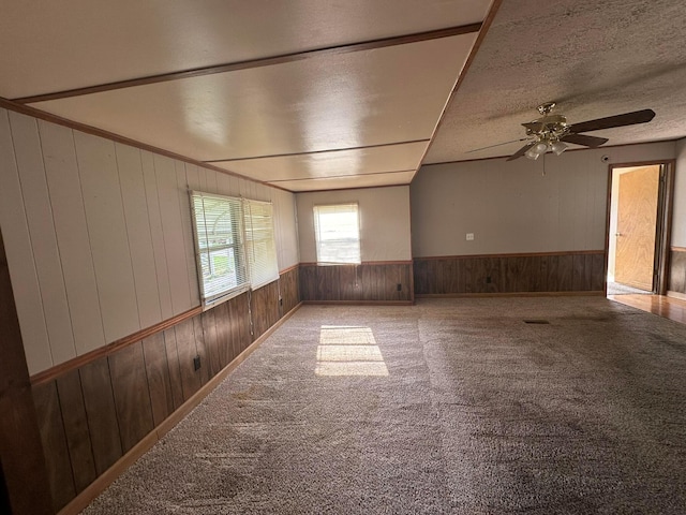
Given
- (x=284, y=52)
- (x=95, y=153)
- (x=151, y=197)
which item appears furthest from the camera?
(x=151, y=197)

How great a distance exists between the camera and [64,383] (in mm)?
1550

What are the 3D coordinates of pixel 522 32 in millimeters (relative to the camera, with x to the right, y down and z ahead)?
(1004, -1256, 1648)

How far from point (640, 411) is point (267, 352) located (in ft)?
10.6

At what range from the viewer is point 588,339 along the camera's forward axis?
10.6ft

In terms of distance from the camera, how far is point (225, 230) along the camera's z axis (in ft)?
10.0

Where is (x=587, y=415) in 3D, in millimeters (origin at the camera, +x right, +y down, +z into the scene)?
(1697, 1095, 2041)

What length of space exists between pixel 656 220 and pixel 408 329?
14.9 ft

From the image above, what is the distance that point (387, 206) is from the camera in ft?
16.2

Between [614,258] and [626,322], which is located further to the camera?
[614,258]

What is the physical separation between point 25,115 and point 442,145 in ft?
12.9

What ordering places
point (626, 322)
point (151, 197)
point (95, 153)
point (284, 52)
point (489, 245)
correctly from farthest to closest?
1. point (489, 245)
2. point (626, 322)
3. point (151, 197)
4. point (95, 153)
5. point (284, 52)

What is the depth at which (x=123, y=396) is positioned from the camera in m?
1.88

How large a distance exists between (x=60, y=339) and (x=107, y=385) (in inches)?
16.7

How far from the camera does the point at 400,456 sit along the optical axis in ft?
5.86

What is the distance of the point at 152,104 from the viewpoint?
1.47 metres

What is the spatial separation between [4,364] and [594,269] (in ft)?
22.0

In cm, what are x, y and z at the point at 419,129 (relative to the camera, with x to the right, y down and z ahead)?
(54, -91, 208)

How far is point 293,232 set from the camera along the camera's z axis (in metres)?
5.04

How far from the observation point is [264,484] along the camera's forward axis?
5.41 feet

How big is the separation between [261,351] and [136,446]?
156 centimetres

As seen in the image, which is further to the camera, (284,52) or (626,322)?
(626,322)

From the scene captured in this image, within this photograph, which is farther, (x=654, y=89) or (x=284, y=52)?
(x=654, y=89)
